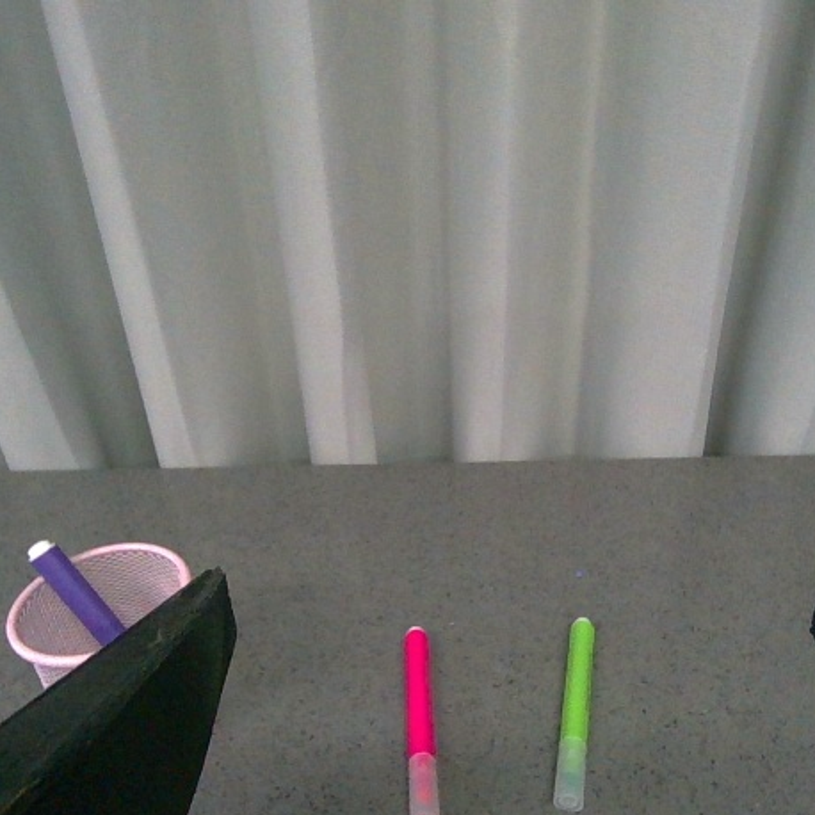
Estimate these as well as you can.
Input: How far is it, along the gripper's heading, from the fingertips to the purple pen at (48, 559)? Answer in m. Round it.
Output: Approx. 0.17m.
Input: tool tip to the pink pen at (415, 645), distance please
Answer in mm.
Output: Approx. 378mm.
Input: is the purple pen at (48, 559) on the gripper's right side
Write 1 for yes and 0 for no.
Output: 0
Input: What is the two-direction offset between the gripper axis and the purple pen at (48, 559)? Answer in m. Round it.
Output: 0.19m left, 0.14m down.
